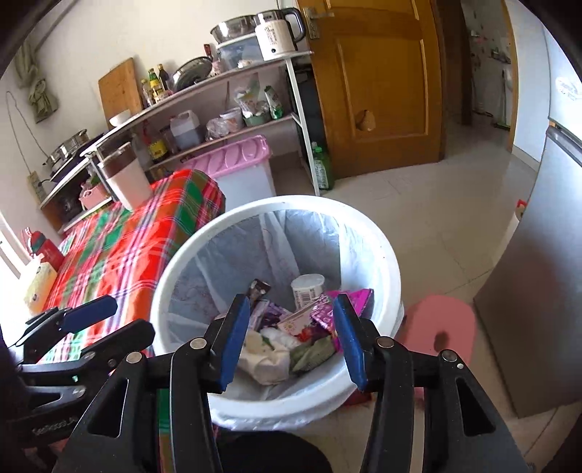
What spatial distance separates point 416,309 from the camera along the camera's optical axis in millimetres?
461

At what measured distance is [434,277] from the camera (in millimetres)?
684

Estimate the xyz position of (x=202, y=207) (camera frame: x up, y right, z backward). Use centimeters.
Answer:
(8.1, -18.6, -44.9)

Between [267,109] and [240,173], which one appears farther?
[267,109]

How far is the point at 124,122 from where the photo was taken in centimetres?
67.3

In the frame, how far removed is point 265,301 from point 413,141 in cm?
128.6

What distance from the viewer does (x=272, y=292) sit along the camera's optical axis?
1.038ft

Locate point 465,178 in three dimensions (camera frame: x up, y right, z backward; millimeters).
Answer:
(414, 1097, -1027)

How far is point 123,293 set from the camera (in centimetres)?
22.7

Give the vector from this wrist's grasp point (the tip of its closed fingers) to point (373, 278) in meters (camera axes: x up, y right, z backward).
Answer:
(0.006, 0.078, -0.069)

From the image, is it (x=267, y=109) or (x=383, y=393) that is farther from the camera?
(x=267, y=109)

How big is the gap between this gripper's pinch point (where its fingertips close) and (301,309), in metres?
0.132

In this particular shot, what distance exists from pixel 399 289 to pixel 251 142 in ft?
3.623

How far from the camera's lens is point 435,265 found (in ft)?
2.357

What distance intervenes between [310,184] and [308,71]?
67.7cm

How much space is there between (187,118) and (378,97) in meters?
1.013

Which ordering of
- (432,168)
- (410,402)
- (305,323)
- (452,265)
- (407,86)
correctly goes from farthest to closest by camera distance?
(432,168) → (407,86) → (452,265) → (305,323) → (410,402)

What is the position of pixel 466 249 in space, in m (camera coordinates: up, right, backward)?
(-0.018, 0.742, -0.721)

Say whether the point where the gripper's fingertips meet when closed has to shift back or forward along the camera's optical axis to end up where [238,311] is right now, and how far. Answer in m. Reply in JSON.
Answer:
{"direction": "back", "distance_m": 0.028}

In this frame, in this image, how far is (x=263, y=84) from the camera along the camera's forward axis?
1006mm

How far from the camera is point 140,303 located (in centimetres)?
20.7

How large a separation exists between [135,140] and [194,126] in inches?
15.32

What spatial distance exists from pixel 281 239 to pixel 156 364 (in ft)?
0.801

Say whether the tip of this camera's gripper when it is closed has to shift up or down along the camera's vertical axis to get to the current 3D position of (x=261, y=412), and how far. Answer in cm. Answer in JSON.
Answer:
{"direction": "down", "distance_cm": 6.9}

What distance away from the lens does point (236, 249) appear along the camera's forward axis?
29.4 centimetres

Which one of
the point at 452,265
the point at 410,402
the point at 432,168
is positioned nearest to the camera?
the point at 410,402

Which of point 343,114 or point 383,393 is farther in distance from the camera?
point 343,114
